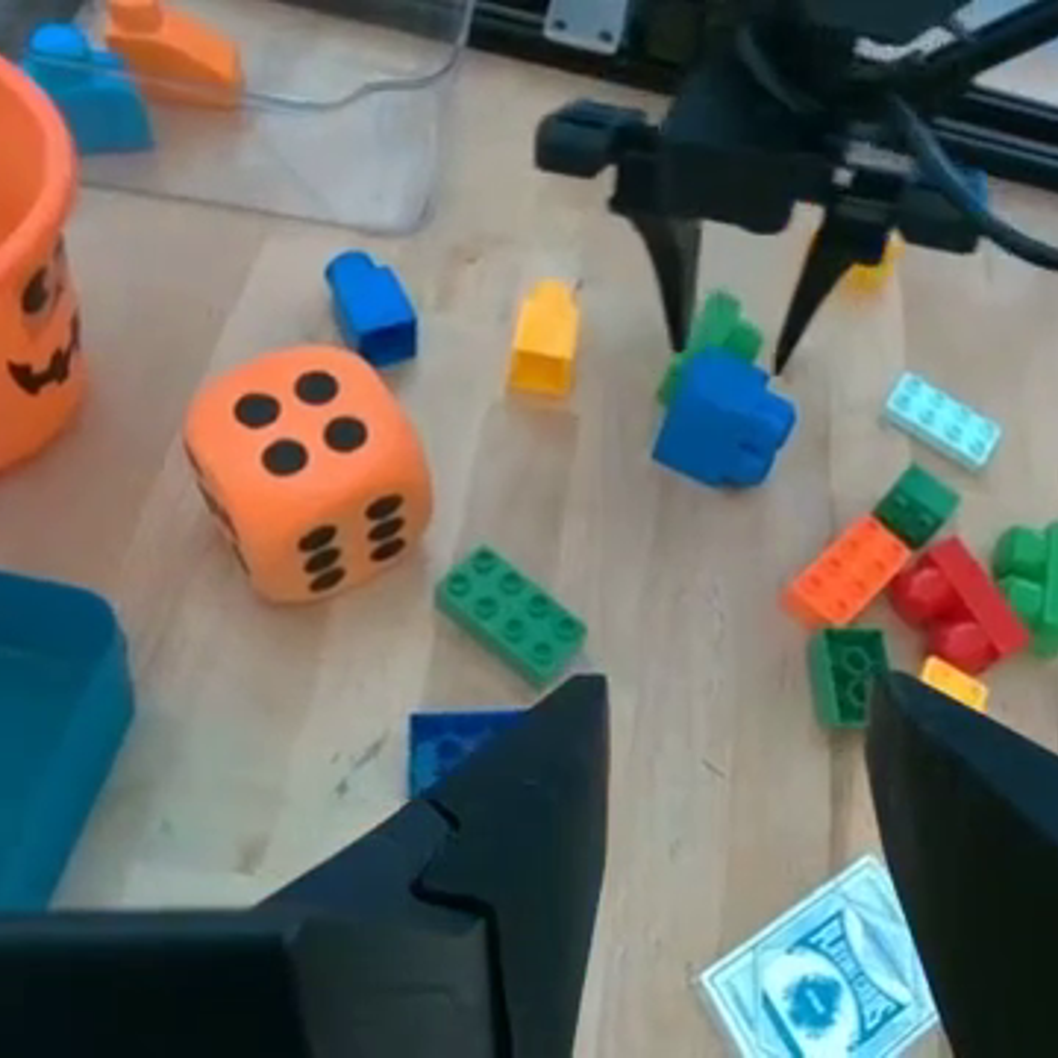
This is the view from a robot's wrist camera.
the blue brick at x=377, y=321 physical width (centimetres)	3.7
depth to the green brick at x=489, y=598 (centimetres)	42.0
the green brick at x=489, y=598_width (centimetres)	3.4
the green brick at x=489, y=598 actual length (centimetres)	6.6
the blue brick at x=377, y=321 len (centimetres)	6.2
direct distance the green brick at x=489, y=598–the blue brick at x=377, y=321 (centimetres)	15.5
